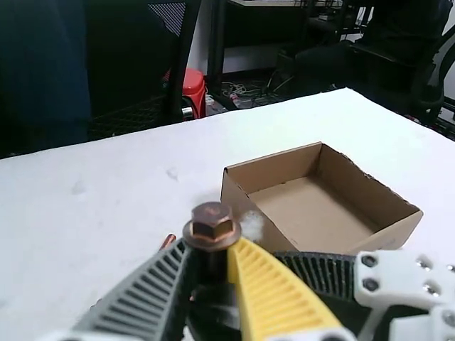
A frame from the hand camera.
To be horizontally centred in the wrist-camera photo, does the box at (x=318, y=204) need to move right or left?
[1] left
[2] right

[1] left

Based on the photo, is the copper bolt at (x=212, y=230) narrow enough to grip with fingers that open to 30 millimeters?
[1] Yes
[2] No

[1] Yes

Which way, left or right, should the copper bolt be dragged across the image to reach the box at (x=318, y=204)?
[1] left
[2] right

[2] right

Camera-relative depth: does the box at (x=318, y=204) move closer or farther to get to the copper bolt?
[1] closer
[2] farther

[1] closer

